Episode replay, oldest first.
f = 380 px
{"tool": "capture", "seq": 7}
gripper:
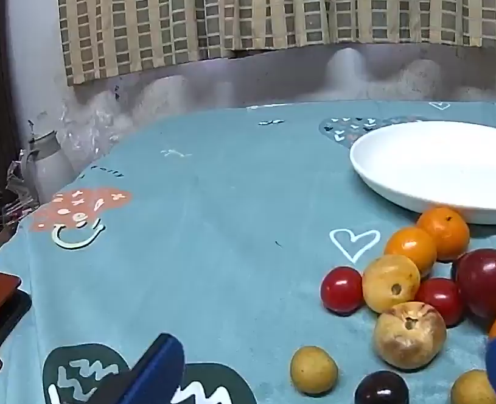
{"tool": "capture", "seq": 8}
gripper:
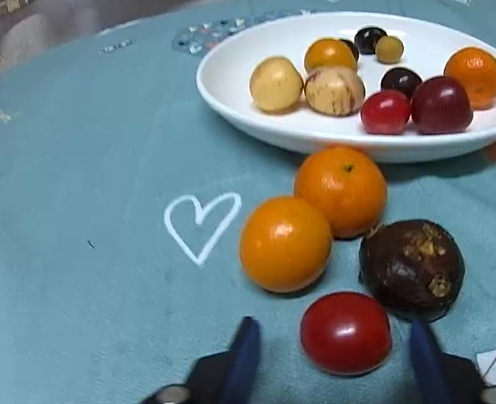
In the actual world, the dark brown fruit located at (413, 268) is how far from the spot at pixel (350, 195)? 1.7 inches
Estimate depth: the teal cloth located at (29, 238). 8.3 inches
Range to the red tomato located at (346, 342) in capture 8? 4.5 inches
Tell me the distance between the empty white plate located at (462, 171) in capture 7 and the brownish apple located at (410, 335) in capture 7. 11.1 inches
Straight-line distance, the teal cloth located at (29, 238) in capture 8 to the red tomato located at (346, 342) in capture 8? 7.9 inches
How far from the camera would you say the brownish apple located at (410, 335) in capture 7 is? 7.1 inches
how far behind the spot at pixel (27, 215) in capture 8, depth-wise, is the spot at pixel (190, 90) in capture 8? 3.5 inches
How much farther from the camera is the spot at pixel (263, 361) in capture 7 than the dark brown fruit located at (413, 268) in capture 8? 3.2 inches
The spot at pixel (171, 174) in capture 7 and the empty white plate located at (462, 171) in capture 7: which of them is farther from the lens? The spot at pixel (171, 174) in capture 7
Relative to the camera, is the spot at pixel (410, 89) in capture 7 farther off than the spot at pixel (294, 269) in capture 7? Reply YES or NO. YES
